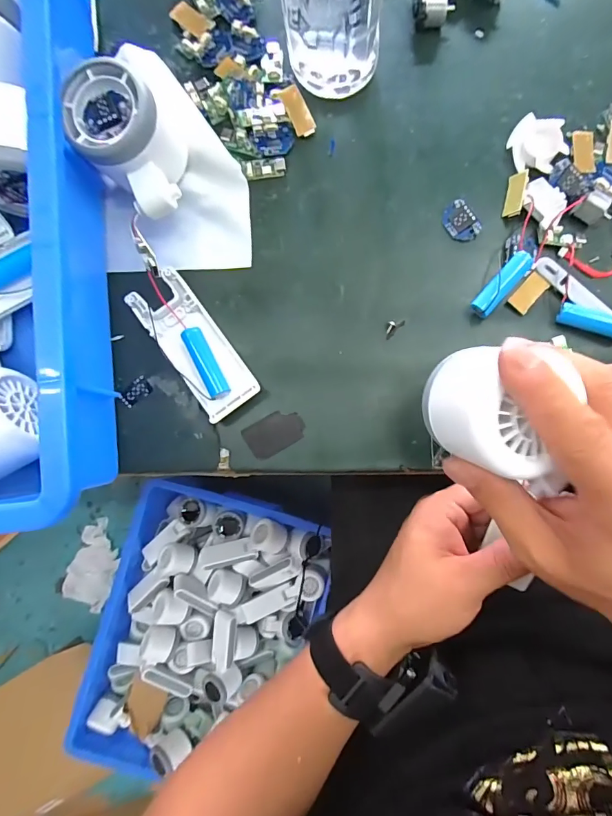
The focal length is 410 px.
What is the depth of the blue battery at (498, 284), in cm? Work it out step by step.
Edges: (530, 254), (476, 314)
True size ≈ 5.6 cm
Apparent size = √((530 − 476)² + (314 − 254)²) = 81 px
Distance from the camera = focal length × true size ÷ apparent size = 410 × 5.6 ÷ 81 = 28.3 cm
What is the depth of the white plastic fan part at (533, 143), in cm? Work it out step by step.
Edges: (506, 147), (568, 147)
True size ≈ 4.5 cm
Apparent size = 568 − 506 = 62 px
Distance from the camera = focal length × true size ÷ apparent size = 410 × 4.5 ÷ 62 = 29.8 cm
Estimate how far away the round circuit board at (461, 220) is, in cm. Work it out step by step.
Edges: (447, 205), (473, 239)
True size ≈ 3.1 cm
Apparent size = √((473 − 447)² + (239 − 205)²) = 43 px
Distance from the camera = focal length × true size ÷ apparent size = 410 × 3.1 ÷ 43 = 29.6 cm
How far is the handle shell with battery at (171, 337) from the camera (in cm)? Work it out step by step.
Edges: (131, 292), (223, 419)
True size ≈ 10.7 cm
Apparent size = √((223 − 131)² + (419 − 292)²) = 157 px
Distance from the camera = focal length × true size ÷ apparent size = 410 × 10.7 ÷ 157 = 27.9 cm
